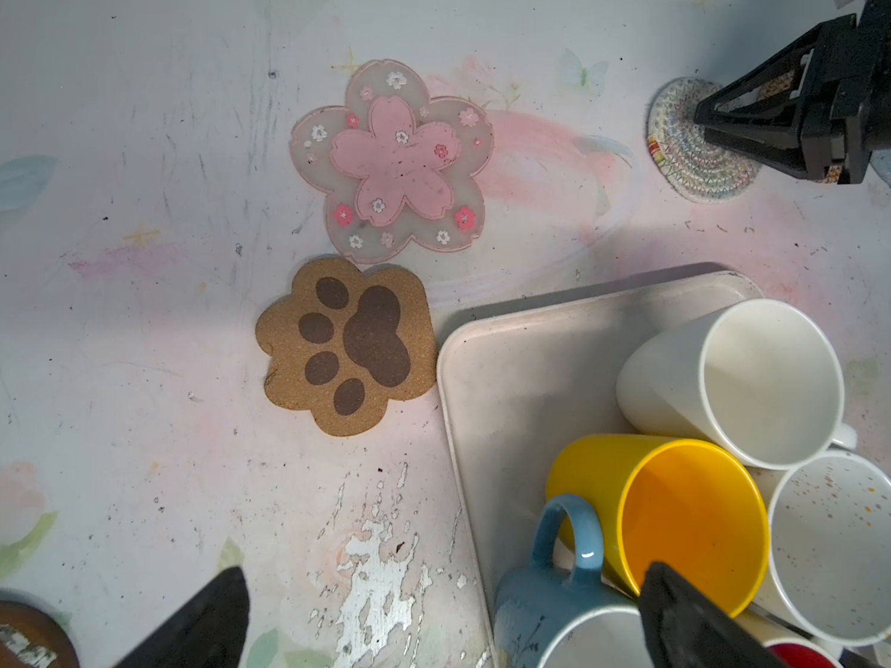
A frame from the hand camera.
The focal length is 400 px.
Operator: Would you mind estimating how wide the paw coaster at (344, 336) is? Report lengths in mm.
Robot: Around 113 millimetres, I'd say.
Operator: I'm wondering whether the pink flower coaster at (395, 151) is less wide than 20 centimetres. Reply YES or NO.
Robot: YES.
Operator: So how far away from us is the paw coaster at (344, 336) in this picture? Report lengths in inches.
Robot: Estimated at 11.2 inches.
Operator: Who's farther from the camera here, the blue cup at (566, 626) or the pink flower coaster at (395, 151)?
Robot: The pink flower coaster, by depth.
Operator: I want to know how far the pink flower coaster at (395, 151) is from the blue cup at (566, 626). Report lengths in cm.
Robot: Best guess: 30.2 centimetres.
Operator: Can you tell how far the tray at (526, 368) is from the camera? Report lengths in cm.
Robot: I'd estimate 29.9 centimetres.
